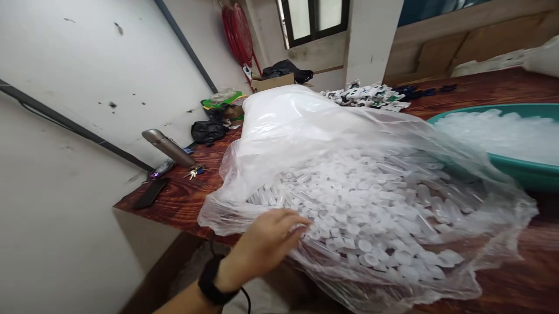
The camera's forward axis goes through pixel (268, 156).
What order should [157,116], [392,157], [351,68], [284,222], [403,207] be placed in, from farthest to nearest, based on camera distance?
[351,68]
[157,116]
[392,157]
[403,207]
[284,222]

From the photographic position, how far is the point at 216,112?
850 millimetres

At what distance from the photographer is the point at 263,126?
18.49 inches

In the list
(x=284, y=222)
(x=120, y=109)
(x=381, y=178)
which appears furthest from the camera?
(x=120, y=109)

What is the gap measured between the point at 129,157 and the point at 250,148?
0.60 metres

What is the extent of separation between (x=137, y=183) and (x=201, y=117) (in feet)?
1.97

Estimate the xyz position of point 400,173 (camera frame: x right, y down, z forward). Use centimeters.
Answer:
(30.7, 5.3, 32.0)

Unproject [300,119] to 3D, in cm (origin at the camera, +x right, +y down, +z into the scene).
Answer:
(9.7, -14.9, 42.2)

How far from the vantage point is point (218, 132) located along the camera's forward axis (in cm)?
83.3

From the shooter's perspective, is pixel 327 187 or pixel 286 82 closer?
pixel 327 187

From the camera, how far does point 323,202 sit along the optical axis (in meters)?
0.32

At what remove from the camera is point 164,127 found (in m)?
0.73

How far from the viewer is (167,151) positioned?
58.3 cm

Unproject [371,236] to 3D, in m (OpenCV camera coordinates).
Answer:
(0.188, 0.195, 0.252)

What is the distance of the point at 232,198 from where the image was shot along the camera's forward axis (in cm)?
32.4

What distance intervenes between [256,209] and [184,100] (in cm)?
89.7

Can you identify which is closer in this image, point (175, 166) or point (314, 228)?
point (314, 228)

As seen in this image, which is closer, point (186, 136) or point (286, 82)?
point (286, 82)

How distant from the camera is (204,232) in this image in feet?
1.18

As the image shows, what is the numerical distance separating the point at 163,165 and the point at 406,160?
36.38 inches

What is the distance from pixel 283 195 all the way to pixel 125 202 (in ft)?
2.16

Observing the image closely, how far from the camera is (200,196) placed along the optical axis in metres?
0.48

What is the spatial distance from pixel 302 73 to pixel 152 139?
0.93 meters
